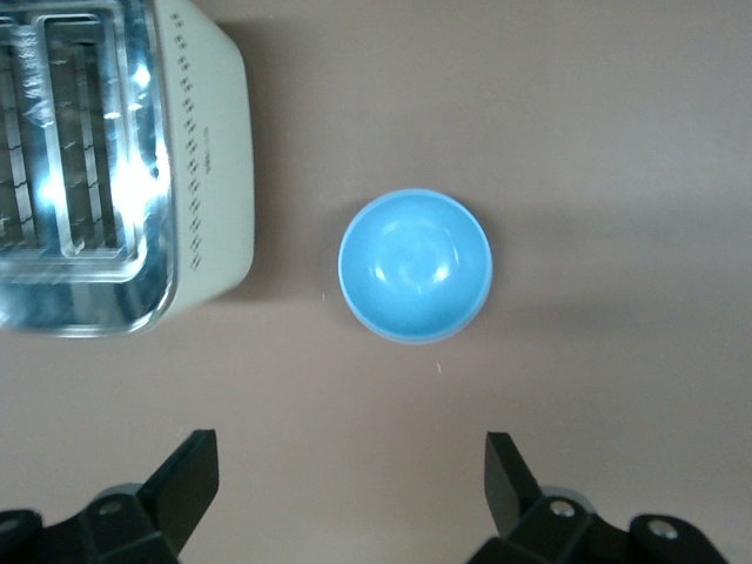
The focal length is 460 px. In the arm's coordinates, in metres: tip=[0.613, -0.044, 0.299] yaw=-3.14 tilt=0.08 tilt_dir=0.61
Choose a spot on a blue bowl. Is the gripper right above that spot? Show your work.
Blue bowl: at (416, 264)
Spot straight below the gripper: (388, 313)
Offset right in the picture ≈ 0.026 m
Offset up in the picture ≈ 0.045 m
Picture right, in the arm's axes = (cos(yaw), sin(yaw)) = (cos(-3.14), sin(-3.14)) = (-1.000, -0.002)
Picture up, in the arm's axes = (-sin(yaw), cos(yaw)) = (0.002, -1.000)
Move = offset right · picture right + offset up · picture up = 0.026 · (-1.000, -0.002) + 0.045 · (0.002, -1.000) = (-0.026, -0.045) m
New position = tip + move = (0.613, -0.044) + (-0.026, -0.045) = (0.587, -0.089) m
Length of the move = √((-0.026)² + (-0.045)²) = 0.052 m
Lined up (within 0.02 m)? 0.052 ≥ 0.02, so no
